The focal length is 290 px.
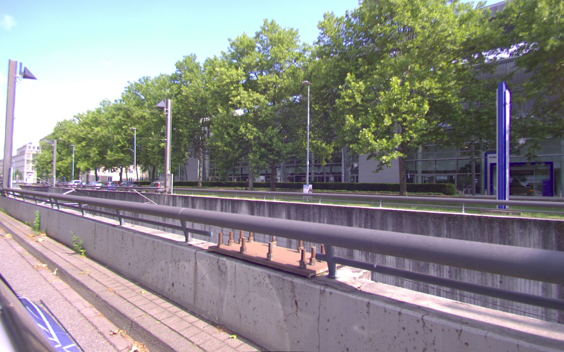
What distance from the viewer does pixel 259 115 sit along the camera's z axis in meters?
28.4

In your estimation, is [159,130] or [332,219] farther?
[159,130]

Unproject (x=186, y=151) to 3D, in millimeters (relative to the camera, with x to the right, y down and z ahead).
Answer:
(-13604, -3438, 43571)

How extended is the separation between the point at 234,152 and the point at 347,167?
64.3ft

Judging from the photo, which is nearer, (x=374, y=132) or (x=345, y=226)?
(x=345, y=226)

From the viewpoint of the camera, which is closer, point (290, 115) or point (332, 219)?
point (332, 219)

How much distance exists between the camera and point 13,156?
13070mm

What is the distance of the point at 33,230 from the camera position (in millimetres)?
7986

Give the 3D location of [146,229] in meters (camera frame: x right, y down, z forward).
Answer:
(-9.17, 3.71, 20.48)

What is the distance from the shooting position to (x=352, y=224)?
1022 centimetres

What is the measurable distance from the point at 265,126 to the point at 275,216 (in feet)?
54.0

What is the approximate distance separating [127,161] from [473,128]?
45972 mm

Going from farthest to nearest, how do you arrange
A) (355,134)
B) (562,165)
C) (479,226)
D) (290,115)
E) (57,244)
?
1. (562,165)
2. (290,115)
3. (355,134)
4. (479,226)
5. (57,244)

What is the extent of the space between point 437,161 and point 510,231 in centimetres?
4280

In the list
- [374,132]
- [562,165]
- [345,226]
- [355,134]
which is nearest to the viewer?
[345,226]

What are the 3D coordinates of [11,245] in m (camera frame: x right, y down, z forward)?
(-6.15, 1.58, 6.77)

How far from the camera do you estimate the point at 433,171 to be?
46562 mm

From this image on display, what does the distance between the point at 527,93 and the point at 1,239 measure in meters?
23.7

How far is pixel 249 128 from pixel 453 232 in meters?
23.2

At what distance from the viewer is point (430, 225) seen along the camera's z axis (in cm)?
861

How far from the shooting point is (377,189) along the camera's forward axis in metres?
32.9

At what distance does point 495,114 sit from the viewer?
677 inches

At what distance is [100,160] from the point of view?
5704 cm
